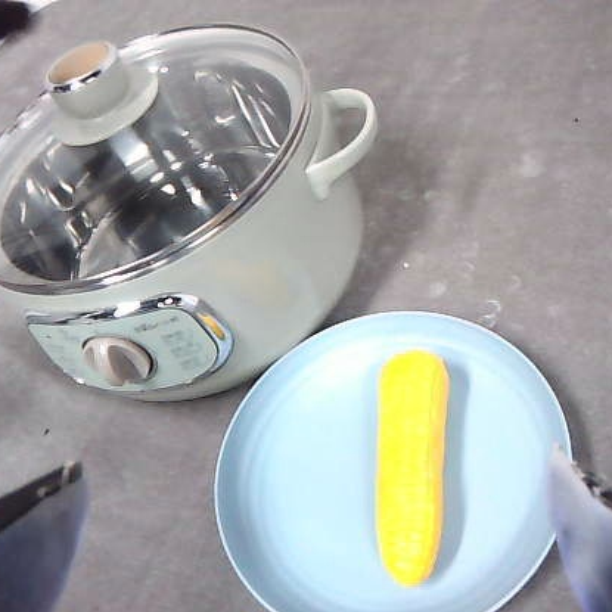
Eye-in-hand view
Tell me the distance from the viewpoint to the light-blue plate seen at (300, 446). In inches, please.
16.3 in.
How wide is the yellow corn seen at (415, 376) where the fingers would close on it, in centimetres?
3.4 cm.
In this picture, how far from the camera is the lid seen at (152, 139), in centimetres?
49.5 cm.
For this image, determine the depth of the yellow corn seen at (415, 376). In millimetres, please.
376 mm.
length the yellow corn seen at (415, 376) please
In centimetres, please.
12.8 cm.
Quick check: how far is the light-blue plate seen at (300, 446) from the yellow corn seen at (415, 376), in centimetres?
8.9 cm.
